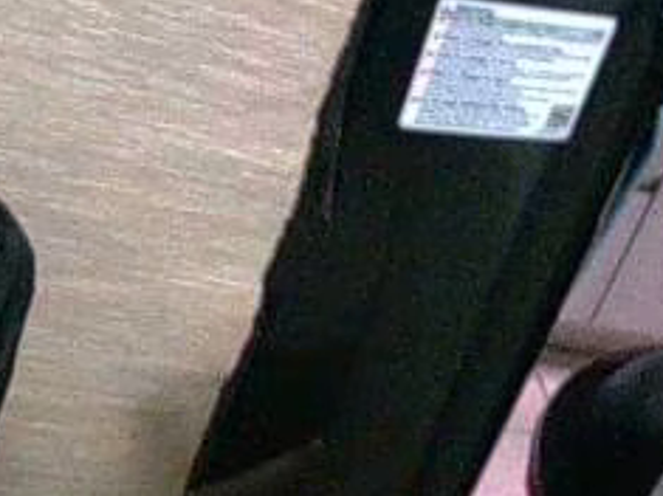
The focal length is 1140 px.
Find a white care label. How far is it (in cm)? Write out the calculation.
Location: (503, 71)
Edge pixels: (500, 137), (518, 2)
Apparent size = sqrt((518 - 500)**2 + (137 - 2)**2) = 136 px
Real size ~ 4.5 cm
Distance from the camera = focal length * real size / apparent size = 1140 * 4.5 / 136 = 37.7 cm
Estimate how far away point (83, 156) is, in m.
0.33
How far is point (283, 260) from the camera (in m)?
0.37
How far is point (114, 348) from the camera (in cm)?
37.1
